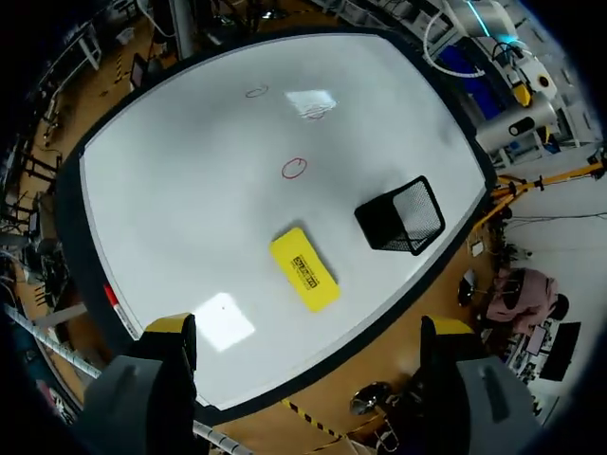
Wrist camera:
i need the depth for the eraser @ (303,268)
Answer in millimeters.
251 millimeters
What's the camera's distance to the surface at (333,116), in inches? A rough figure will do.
12 inches
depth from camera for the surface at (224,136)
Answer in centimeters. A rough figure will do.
26 centimeters
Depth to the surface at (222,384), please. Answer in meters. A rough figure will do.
0.23 meters
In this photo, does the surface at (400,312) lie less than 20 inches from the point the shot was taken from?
yes
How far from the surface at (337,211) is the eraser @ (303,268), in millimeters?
99 millimeters
